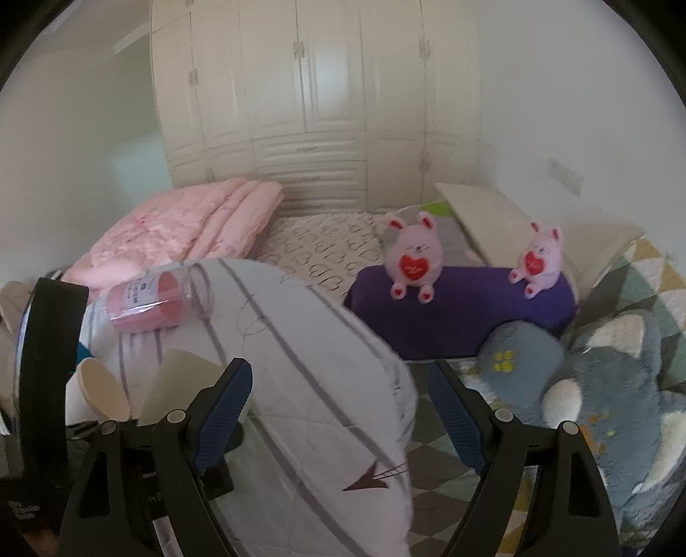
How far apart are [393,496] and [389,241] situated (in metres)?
1.019

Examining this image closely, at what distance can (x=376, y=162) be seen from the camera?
1.622 meters

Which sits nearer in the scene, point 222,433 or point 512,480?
point 512,480

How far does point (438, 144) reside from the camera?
4.859 ft

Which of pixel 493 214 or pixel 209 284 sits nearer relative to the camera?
pixel 209 284

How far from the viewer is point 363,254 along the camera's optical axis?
1.118m

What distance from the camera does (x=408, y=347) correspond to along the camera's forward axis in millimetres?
572

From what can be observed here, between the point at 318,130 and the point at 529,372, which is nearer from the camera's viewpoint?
the point at 529,372

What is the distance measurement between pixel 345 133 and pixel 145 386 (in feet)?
5.760

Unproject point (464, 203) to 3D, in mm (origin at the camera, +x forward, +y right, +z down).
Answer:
(1125, 615, -436)

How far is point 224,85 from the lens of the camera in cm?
128.2

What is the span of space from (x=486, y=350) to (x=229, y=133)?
6.444ft

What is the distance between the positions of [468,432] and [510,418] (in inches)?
0.60

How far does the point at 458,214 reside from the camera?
1028 mm

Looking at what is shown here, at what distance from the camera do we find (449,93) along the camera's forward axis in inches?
48.27

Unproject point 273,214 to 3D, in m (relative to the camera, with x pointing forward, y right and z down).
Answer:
(1.426, -0.364, -0.450)

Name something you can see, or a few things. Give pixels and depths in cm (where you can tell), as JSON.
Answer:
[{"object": "purple pillow", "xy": [463, 309], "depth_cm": 50.2}, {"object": "blue plush", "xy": [600, 386]}]

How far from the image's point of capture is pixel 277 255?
1183 mm
